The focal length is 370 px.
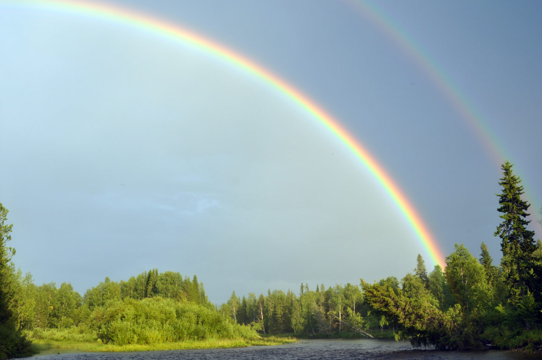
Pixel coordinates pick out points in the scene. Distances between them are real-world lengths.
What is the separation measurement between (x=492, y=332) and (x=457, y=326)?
16.8ft

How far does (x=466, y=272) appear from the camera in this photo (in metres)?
77.4

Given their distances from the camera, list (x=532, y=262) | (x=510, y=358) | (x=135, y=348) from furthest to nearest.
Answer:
(x=135, y=348)
(x=532, y=262)
(x=510, y=358)

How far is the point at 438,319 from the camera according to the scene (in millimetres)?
59812

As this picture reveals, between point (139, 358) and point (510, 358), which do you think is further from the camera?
point (139, 358)

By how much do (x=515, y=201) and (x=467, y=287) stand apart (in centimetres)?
2824

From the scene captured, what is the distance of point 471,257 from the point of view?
258 ft

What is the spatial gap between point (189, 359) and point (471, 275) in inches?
2304

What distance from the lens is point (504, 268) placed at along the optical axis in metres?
70.8

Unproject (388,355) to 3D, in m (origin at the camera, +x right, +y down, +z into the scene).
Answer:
(18.55, 27.74, 58.56)

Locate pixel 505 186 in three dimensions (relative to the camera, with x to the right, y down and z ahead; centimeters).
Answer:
(3648, 102, 5744)

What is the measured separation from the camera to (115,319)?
79062 mm

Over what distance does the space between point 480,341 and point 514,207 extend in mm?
22711

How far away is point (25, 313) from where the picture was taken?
214 feet

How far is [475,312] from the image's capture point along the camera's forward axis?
6156 centimetres

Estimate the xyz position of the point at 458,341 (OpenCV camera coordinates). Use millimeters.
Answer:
(30324, 26084, 59688)

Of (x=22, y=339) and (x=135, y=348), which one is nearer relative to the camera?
(x=22, y=339)

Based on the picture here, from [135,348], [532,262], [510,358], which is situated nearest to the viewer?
[510,358]

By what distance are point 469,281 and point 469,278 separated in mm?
788

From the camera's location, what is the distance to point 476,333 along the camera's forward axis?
60969 mm

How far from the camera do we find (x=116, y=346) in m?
73.1

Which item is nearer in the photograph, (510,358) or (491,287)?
(510,358)

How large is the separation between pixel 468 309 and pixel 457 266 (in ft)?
28.5
